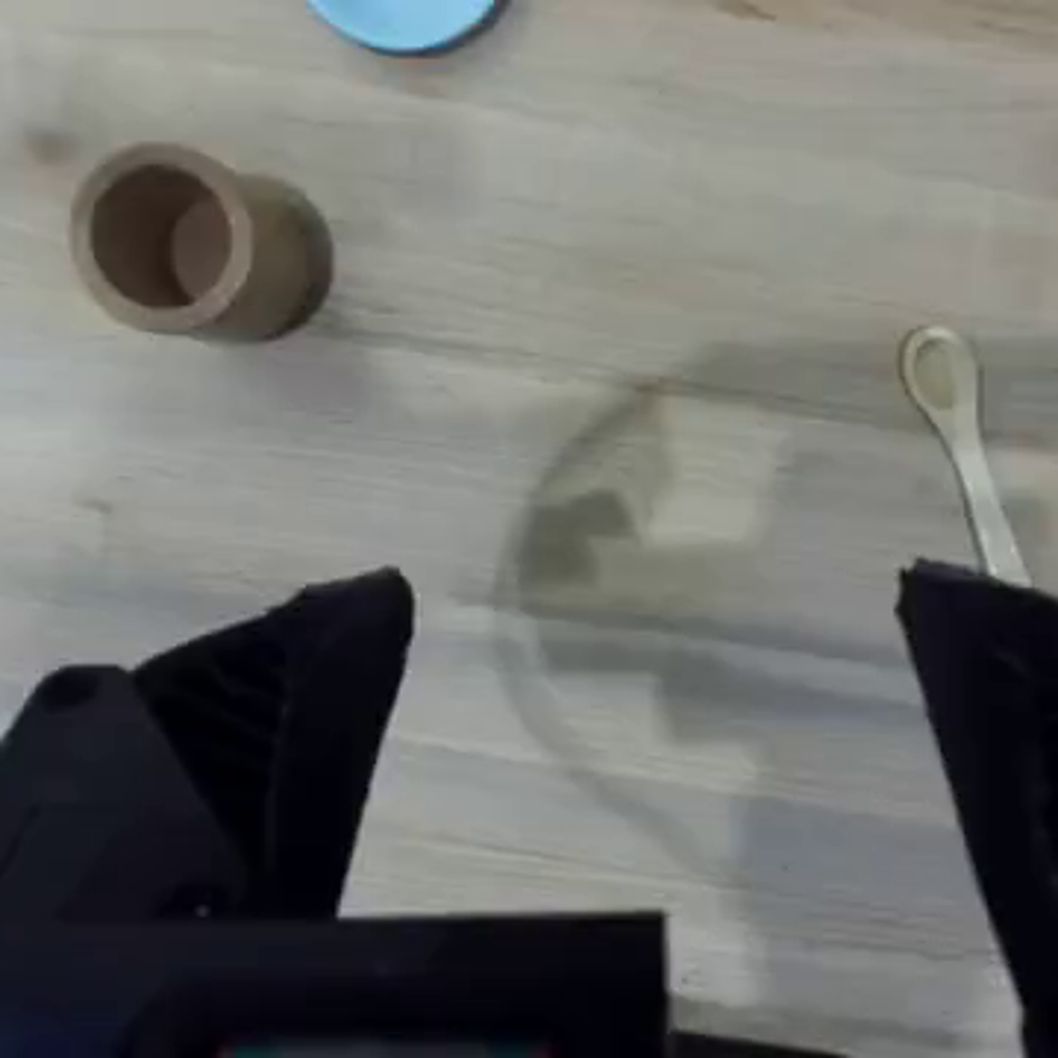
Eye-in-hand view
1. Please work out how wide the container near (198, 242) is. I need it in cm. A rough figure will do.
about 6 cm
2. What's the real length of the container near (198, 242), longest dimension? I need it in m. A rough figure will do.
about 0.09 m
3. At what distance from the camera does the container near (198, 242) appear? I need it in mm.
about 393 mm
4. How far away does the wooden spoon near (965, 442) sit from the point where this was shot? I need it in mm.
about 395 mm
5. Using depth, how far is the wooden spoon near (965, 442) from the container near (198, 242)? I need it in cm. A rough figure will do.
about 29 cm
